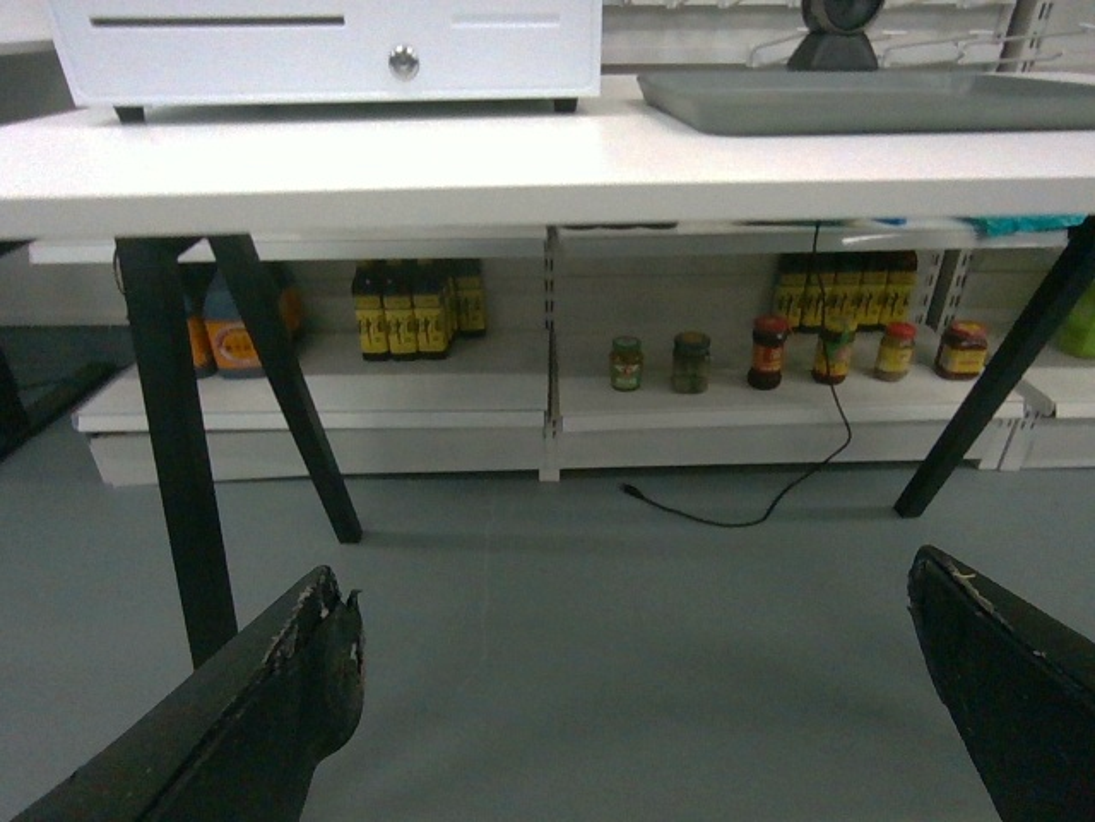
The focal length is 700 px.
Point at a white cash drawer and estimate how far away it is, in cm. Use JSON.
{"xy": [324, 45], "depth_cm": 51.4}
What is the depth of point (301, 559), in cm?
120.6
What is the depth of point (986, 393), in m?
1.061
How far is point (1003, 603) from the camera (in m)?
0.085
